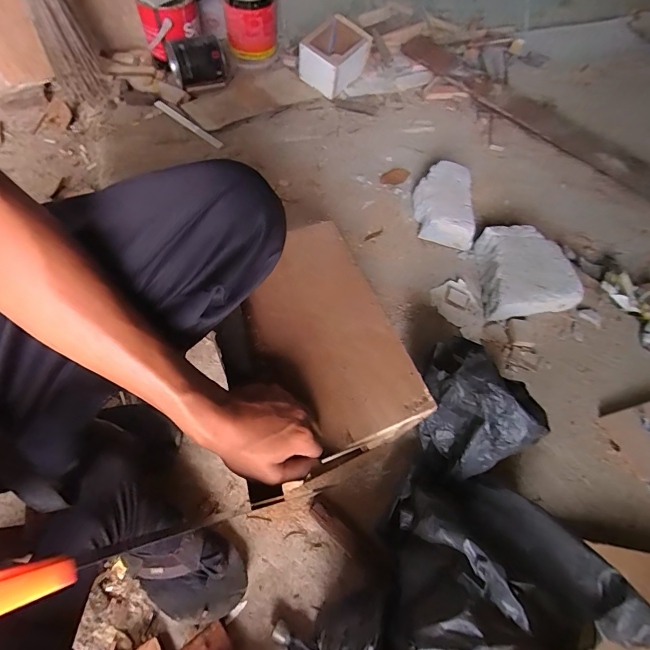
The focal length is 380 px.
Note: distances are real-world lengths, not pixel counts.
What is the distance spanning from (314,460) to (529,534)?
339mm

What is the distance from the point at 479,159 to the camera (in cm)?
104.6

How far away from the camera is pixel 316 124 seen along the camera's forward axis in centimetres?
102.6

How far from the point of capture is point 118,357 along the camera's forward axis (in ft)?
1.023

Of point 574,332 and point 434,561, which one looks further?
point 574,332

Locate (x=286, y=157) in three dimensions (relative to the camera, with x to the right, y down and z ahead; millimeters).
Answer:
(-98, -426, 974)

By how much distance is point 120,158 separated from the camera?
37.18 inches

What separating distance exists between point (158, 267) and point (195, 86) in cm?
91.7

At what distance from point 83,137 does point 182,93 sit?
0.279 metres

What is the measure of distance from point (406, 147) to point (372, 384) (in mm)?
798

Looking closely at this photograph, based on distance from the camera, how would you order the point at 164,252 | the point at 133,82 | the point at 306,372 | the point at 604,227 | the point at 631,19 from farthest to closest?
1. the point at 631,19
2. the point at 133,82
3. the point at 604,227
4. the point at 306,372
5. the point at 164,252

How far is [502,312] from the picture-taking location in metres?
0.758

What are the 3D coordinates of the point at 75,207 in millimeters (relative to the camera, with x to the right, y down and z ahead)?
(-221, -104, 340)

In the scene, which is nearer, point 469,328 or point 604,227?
point 469,328

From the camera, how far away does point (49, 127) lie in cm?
100.0

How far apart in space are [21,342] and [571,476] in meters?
0.795

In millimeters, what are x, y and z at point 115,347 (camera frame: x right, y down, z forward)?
(-168, 18, 308)

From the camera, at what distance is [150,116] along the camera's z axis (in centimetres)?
98.4

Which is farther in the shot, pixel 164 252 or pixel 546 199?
pixel 546 199

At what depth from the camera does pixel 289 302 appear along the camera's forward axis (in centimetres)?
51.9

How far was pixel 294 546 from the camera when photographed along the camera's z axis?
22.58 inches

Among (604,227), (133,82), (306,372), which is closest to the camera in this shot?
(306,372)

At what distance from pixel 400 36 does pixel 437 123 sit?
332mm
